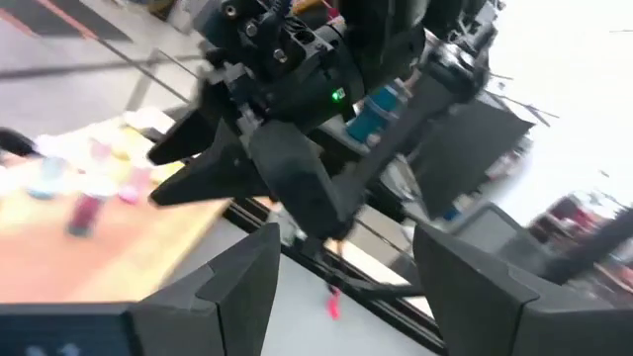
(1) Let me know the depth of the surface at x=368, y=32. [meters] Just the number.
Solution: 0.186
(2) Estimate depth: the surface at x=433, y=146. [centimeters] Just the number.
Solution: 495.2
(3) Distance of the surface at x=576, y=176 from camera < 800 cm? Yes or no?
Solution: yes
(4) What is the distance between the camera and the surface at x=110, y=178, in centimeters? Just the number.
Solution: 39.4
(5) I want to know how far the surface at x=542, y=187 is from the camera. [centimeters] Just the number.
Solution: 386.3
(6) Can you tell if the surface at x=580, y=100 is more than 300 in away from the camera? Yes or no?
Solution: no
